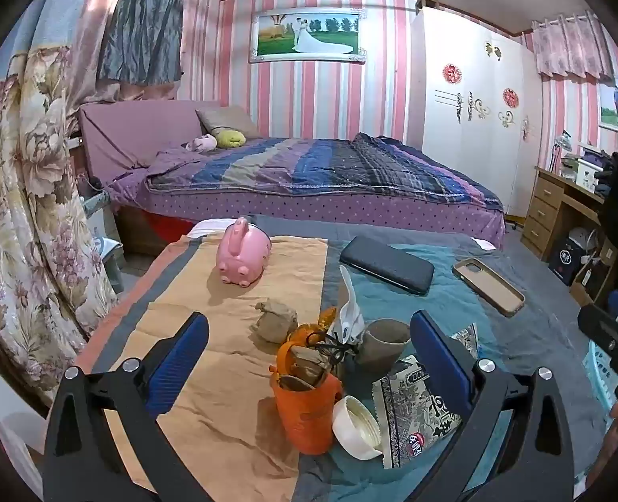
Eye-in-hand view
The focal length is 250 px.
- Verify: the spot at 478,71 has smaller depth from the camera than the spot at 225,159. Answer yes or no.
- no
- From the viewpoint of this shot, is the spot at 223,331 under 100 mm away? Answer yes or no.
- no
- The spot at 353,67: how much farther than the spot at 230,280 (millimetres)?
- 1786 mm
